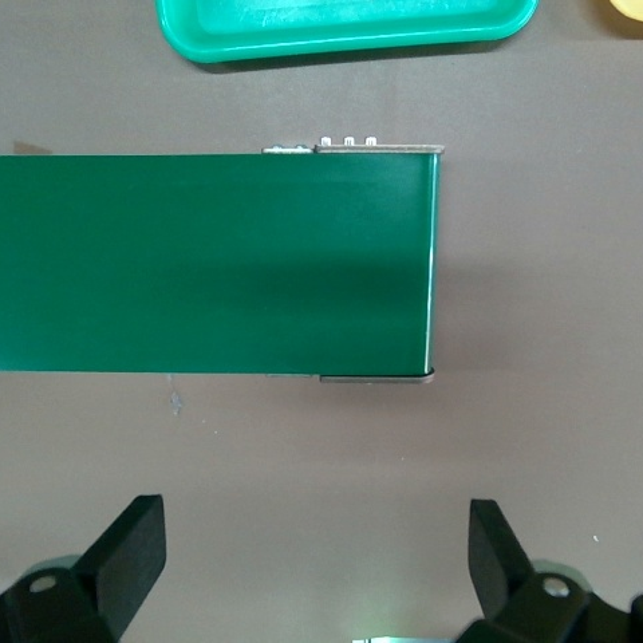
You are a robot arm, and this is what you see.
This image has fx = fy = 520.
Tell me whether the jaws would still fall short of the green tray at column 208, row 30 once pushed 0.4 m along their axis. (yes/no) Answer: no
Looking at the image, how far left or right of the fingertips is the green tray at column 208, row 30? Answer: 9.1 cm left
